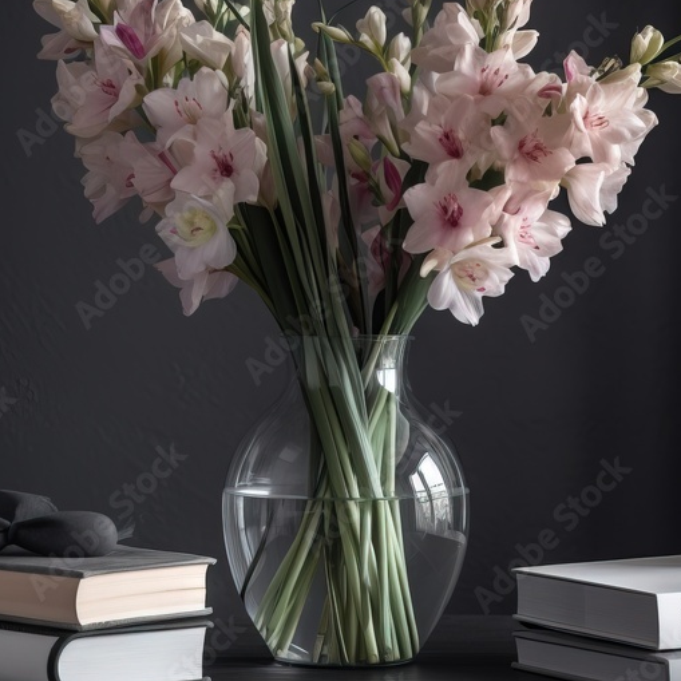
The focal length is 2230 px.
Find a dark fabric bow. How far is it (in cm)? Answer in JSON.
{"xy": [2, 530], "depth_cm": 143.7}
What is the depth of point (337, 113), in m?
1.455
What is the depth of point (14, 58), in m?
1.975
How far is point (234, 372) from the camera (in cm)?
199.5
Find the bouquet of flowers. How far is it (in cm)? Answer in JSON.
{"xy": [343, 185], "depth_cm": 142.5}
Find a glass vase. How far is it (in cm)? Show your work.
Pixel: (344, 509)
Opposite edges: (341, 664), (349, 337)
Span in pixels = sqrt((349 - 341)^2 + (664 - 337)^2) = 327 px
True span ≈ 20.9 cm
Distance = focal length * true span / span in pixels = 2230 * 20.9 / 327 = 142.5 cm
